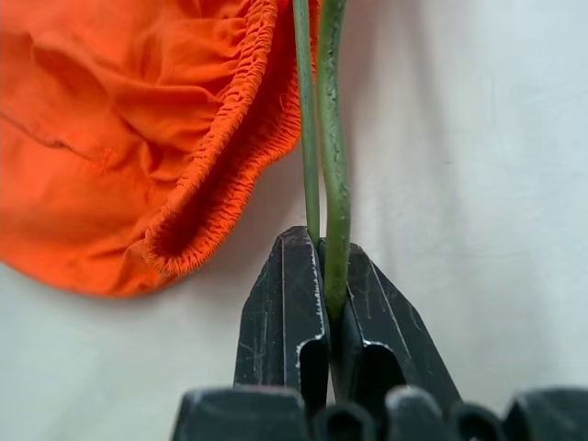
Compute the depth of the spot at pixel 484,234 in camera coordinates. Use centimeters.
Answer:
Roughly 13.6 cm.
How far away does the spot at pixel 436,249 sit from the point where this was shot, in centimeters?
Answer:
Roughly 13.5 cm.
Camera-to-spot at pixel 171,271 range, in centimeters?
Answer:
Roughly 12.4 cm.
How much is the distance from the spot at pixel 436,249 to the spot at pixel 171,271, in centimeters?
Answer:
Roughly 9.6 cm.
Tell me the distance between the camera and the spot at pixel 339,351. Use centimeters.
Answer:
Roughly 6.7 cm.
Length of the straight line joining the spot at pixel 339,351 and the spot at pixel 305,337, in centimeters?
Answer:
Roughly 1.2 cm.
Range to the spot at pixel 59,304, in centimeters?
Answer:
Roughly 13.8 cm.
